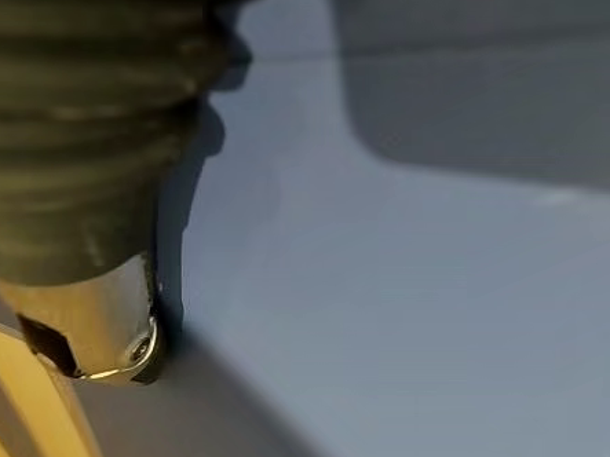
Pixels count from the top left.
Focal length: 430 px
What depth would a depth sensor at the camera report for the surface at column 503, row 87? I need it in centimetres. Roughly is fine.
7 cm
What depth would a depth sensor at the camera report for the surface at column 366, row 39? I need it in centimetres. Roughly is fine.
8 cm
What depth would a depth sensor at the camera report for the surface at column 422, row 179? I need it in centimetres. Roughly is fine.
9 cm
